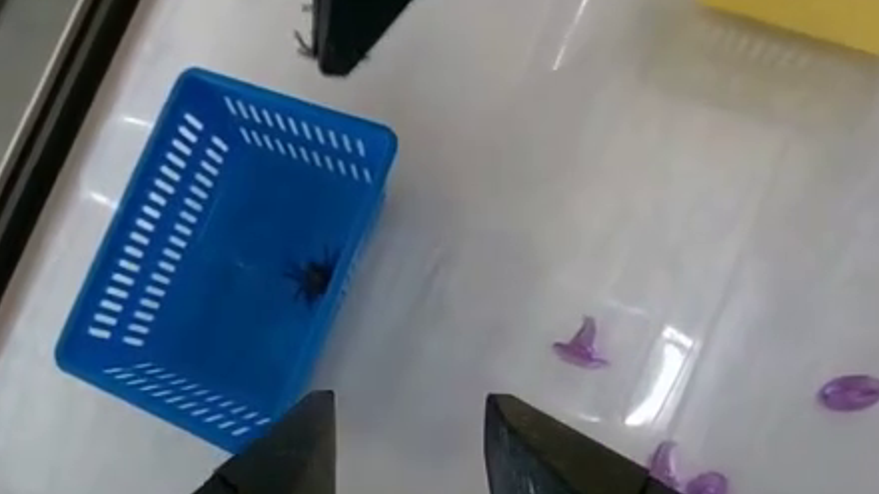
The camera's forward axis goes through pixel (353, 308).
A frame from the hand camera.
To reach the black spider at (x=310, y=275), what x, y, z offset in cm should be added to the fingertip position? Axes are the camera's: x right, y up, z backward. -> (-3.2, 3.6, -22.1)
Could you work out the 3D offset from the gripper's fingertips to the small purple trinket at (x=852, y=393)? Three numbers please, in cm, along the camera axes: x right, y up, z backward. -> (20.4, -1.7, -16.5)
